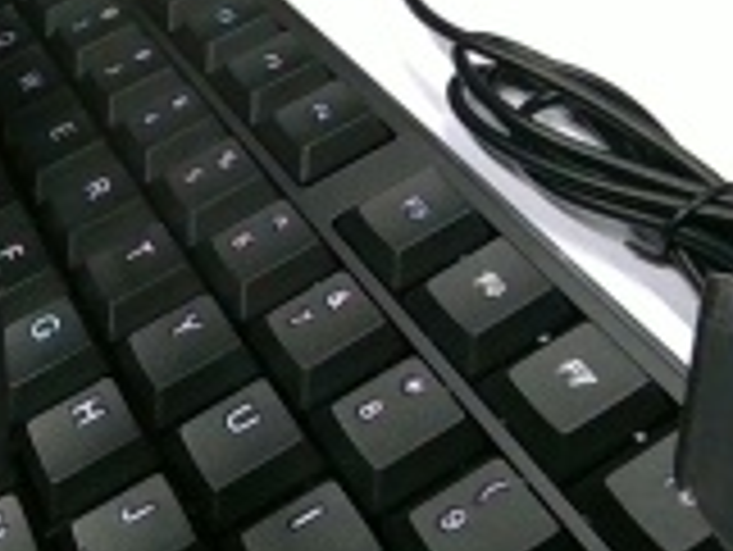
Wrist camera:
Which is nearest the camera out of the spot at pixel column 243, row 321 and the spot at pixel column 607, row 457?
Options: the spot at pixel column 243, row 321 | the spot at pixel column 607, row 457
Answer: the spot at pixel column 607, row 457
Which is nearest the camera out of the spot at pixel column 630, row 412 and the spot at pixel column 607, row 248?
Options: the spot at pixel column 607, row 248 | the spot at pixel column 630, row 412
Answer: the spot at pixel column 630, row 412
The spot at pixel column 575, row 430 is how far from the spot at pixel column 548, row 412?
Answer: 0.4 cm
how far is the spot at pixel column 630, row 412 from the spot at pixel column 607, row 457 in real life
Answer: 0.6 cm
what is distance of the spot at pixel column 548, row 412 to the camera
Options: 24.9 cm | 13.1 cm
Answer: 13.1 cm
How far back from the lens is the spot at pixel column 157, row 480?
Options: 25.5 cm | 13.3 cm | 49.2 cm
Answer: 13.3 cm
